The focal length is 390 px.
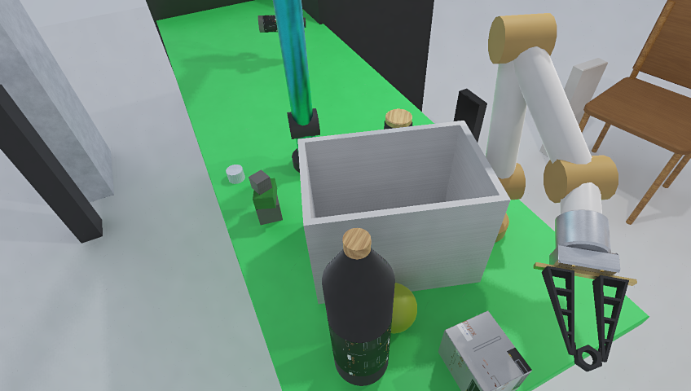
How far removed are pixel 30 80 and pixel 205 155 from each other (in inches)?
48.31

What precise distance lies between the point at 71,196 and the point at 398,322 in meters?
1.752

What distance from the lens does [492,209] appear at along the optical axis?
0.579 m

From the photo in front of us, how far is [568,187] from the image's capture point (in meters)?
0.564

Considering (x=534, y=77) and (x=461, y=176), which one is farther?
(x=461, y=176)

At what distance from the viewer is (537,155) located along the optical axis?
2.249 metres

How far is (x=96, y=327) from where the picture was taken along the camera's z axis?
64.11 inches

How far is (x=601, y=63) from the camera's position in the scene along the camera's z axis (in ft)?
6.207

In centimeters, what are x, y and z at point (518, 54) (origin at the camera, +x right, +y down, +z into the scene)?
(25.4, -20.7, 57.7)

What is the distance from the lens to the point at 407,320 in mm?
622

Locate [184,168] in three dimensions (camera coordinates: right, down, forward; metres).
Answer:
(-0.946, -0.160, 2.311)

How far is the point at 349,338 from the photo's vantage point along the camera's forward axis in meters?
0.493

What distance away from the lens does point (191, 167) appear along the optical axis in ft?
7.592

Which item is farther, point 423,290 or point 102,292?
point 102,292

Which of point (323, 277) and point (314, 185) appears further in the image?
point (314, 185)

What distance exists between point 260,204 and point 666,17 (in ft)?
6.473

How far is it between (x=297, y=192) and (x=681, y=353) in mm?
1569
